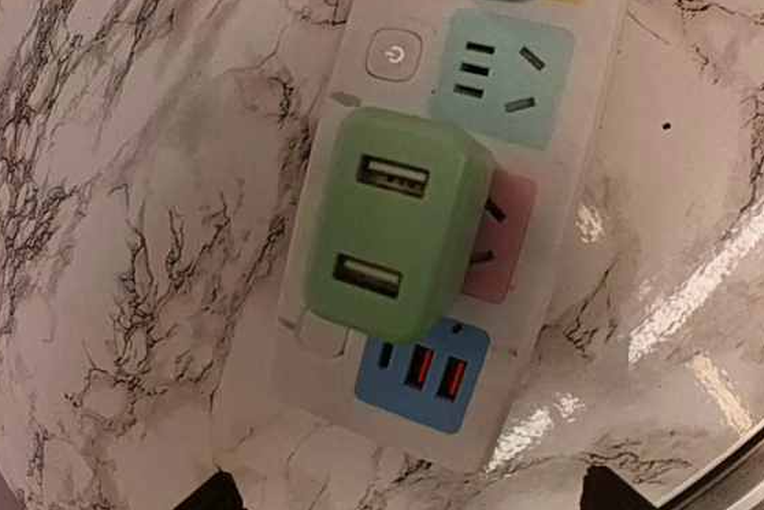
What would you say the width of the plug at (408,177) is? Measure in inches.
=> 1.5 in
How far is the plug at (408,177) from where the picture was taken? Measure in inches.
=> 3.9 in
